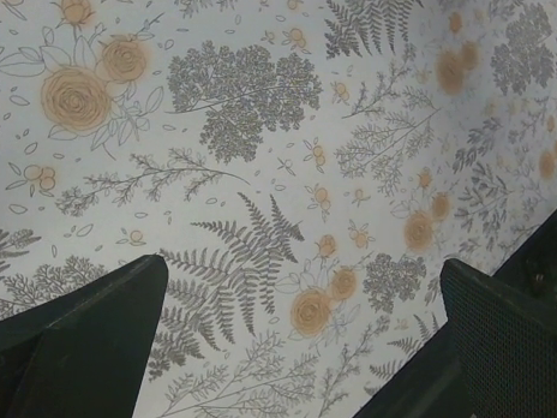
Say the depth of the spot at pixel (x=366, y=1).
41.9 cm
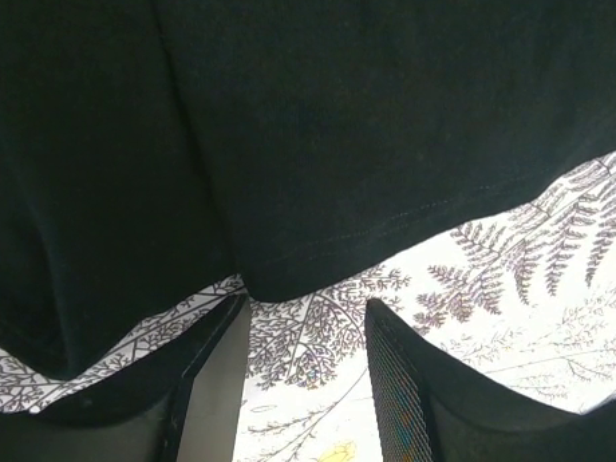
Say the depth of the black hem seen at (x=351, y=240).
13.7 cm
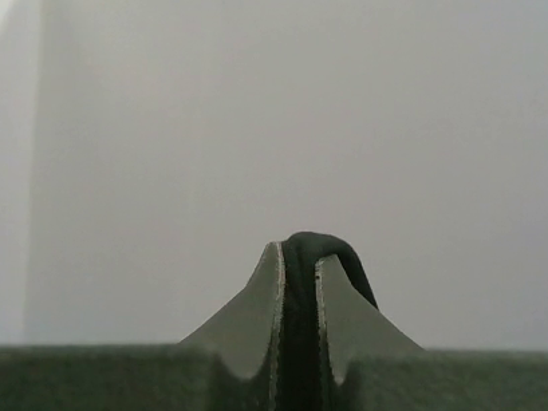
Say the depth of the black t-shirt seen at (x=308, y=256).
13.4 cm
